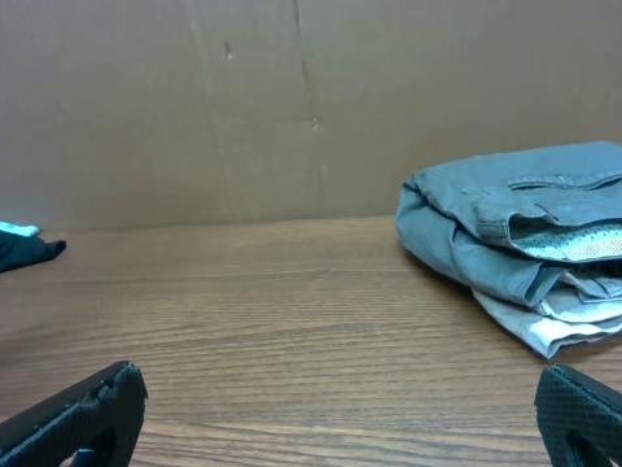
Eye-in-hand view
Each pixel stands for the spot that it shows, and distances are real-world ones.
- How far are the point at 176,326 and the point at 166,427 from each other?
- Straight-line distance, the point at 176,326 to the point at 166,427: 13.4 cm.
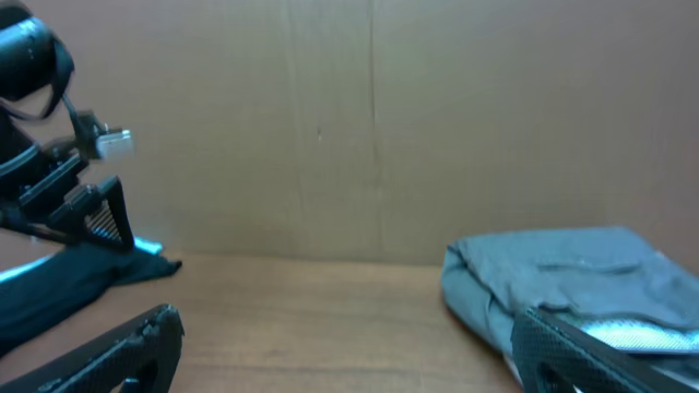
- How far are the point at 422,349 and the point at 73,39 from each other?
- Straight-line distance, the point at 422,349 to the point at 73,39: 83.4 cm.
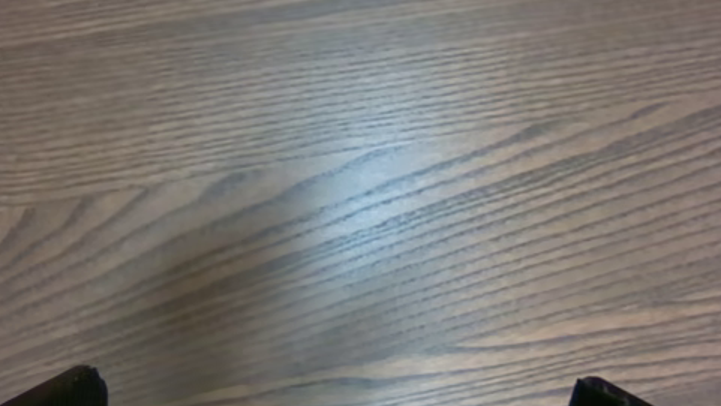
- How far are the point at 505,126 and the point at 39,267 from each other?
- Straight-line distance, the point at 505,126 to the point at 39,267: 27.7 cm.
